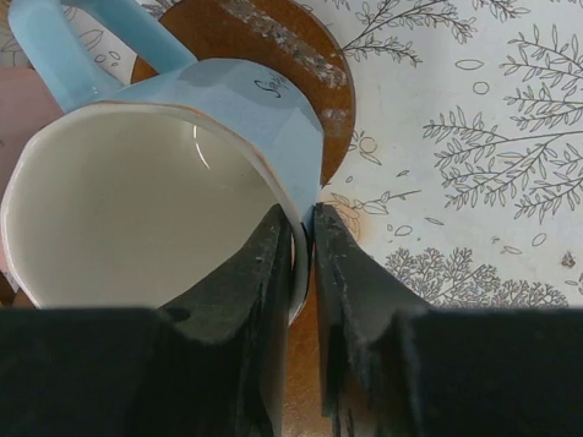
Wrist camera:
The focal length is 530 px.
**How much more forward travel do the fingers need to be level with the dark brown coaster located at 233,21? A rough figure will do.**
About 11cm

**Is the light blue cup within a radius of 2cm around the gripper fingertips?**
No

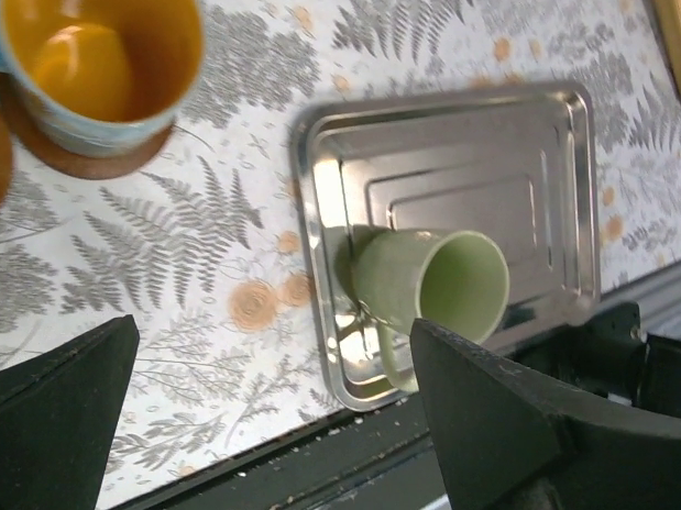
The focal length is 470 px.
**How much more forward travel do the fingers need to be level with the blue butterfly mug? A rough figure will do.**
About 21cm

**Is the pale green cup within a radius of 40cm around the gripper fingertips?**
Yes

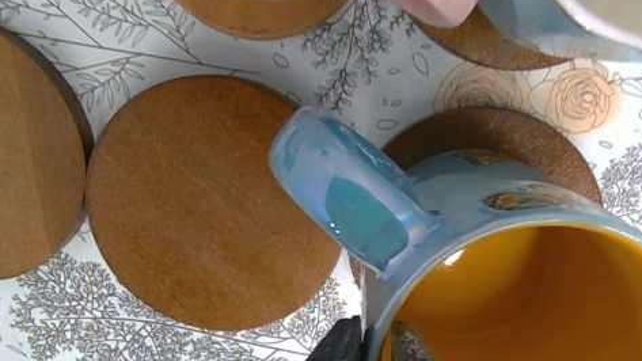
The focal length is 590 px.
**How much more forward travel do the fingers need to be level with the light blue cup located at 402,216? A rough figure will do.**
About 1cm

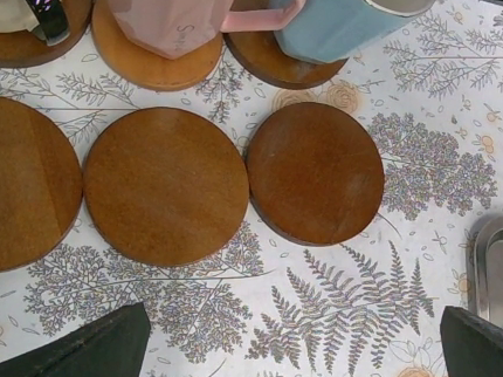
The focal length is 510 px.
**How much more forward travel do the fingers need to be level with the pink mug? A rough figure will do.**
About 20cm

